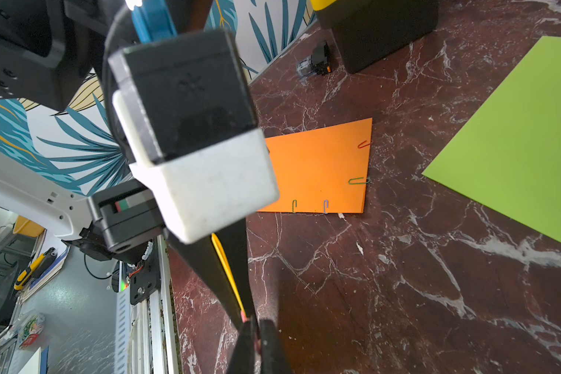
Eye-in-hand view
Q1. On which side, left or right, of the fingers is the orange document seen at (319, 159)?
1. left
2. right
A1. 2.

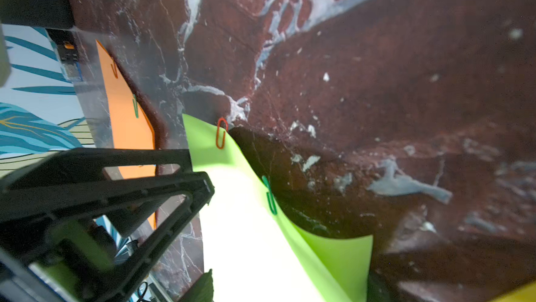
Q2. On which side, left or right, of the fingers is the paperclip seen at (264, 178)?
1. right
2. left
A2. 2.

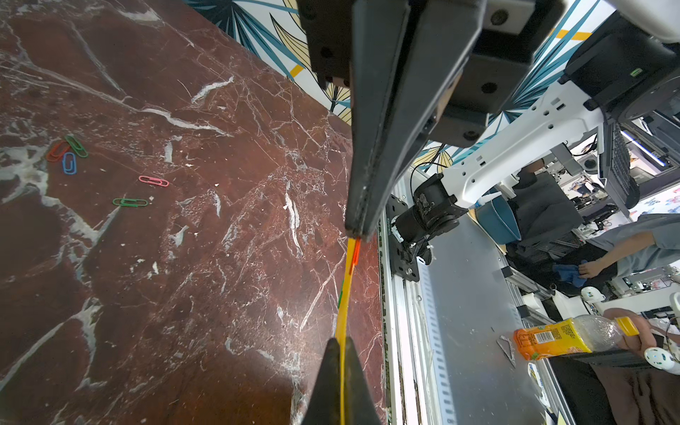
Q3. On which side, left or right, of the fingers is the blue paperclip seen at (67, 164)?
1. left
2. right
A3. 1.

